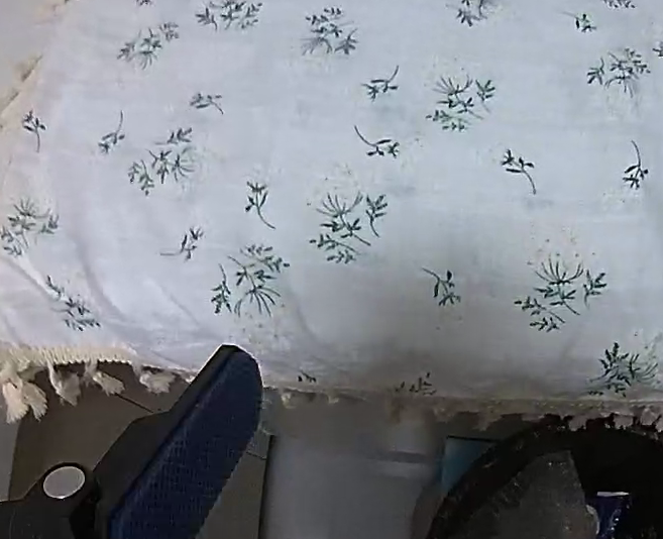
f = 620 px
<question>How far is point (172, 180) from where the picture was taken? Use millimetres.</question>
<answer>352</answer>
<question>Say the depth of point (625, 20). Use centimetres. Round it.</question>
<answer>36</answer>
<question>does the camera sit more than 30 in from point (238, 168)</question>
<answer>No</answer>
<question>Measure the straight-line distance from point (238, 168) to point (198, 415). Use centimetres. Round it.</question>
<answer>27</answer>
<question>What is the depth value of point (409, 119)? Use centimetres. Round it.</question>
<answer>35</answer>
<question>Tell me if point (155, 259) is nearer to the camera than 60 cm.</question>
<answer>Yes</answer>
